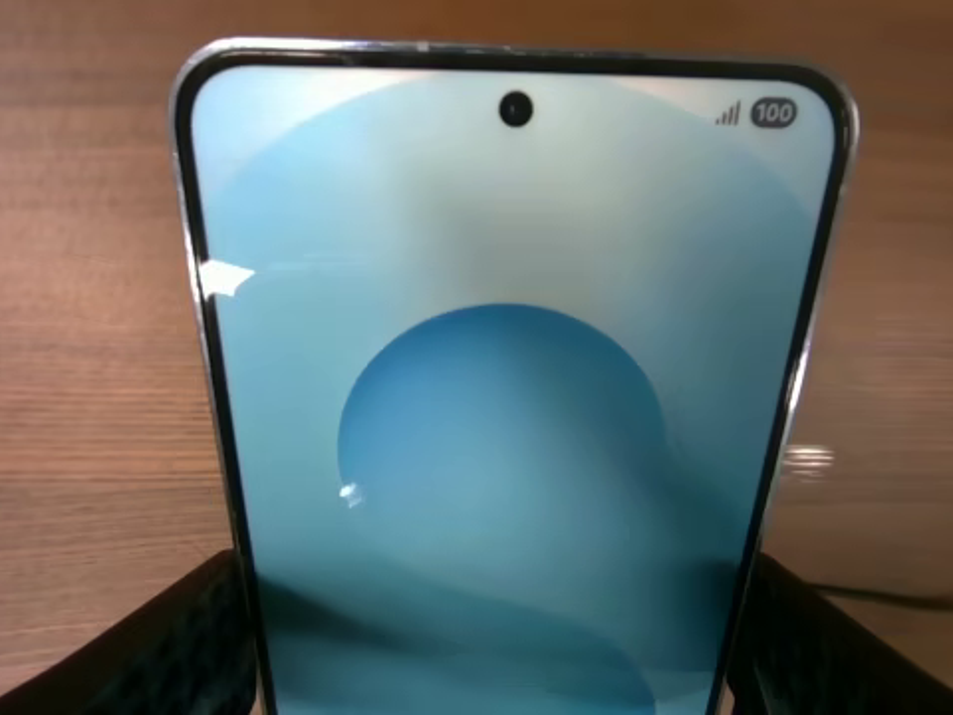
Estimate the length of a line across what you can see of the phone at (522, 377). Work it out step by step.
True size: about 7.3 cm
Endpoints: (209, 377), (799, 377)
Apparent size = 799 - 209 = 590 px
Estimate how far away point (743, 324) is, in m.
0.077
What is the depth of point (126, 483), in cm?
24.3
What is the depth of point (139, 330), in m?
0.239
